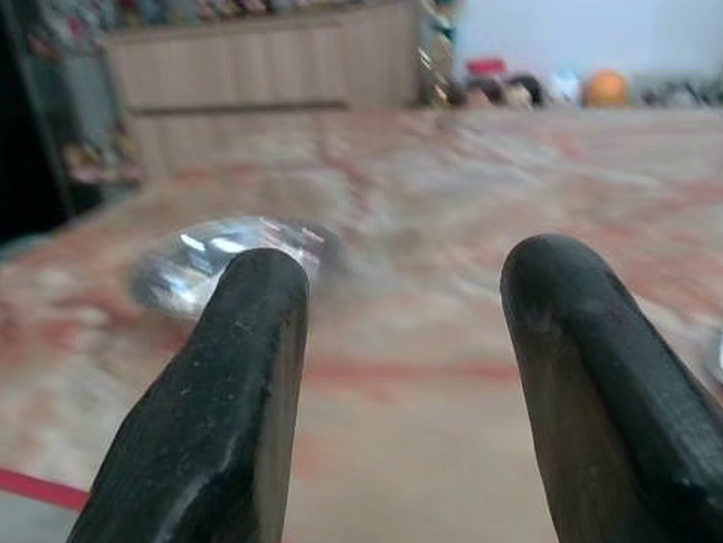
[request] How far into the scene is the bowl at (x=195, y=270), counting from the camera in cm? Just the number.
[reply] 45
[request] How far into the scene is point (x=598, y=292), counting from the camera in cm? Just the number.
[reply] 8
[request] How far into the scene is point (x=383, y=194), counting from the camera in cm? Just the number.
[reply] 65
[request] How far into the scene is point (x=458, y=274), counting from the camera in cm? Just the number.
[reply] 47
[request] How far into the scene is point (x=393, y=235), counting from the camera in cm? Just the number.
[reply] 55
